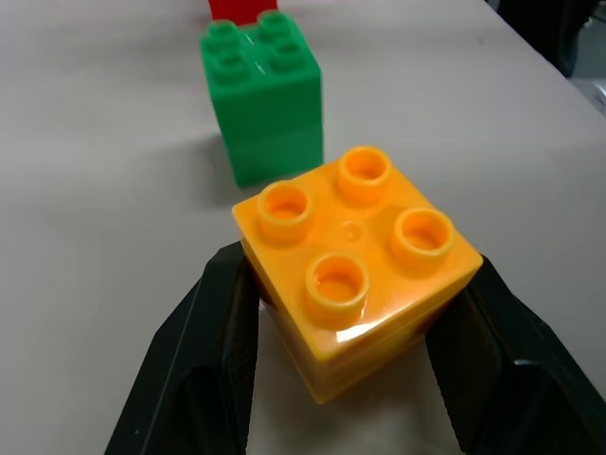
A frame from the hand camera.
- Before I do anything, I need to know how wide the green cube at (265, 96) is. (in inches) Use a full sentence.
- The span of the green cube at (265, 96) from edge to edge is 1.2 inches.
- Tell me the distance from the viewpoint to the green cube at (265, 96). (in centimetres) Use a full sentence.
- The camera is separated from the green cube at (265, 96) by 10.1 centimetres.
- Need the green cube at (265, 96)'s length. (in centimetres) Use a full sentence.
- In the real world, the longest dimension of the green cube at (265, 96) is about 4.5 centimetres.
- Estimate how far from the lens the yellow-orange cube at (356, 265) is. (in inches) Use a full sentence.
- From the viewpoint of this photo, the yellow-orange cube at (356, 265) is 2.6 inches away.
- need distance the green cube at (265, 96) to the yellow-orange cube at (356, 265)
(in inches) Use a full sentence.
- The distance of the green cube at (265, 96) from the yellow-orange cube at (356, 265) is about 2.3 inches.
